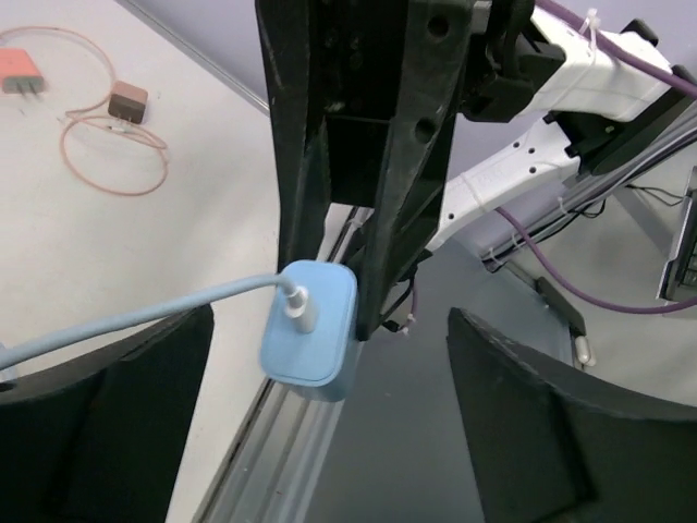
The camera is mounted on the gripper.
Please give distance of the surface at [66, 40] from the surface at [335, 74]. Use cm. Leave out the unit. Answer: 60.6
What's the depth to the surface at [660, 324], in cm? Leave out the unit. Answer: 101.1
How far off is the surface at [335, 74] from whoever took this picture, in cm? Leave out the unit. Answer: 16.4
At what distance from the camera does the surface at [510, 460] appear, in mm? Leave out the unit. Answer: 92
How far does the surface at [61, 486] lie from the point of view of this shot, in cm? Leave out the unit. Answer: 7.2
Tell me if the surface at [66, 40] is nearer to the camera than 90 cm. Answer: Yes
